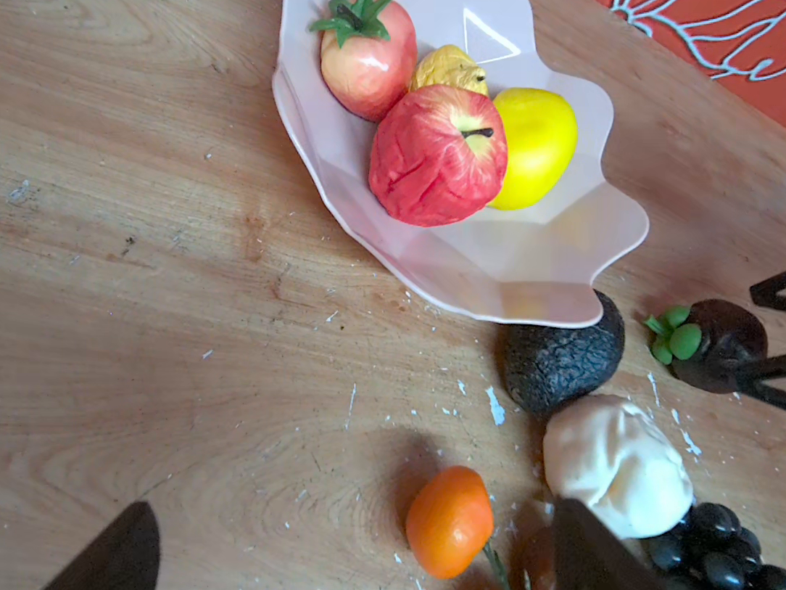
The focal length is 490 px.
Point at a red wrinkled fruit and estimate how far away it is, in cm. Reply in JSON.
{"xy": [440, 137], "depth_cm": 24.8}
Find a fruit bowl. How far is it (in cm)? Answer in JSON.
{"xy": [508, 267], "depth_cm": 29.6}
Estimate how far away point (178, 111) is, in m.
0.264
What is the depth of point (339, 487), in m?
0.225
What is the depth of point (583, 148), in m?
0.339
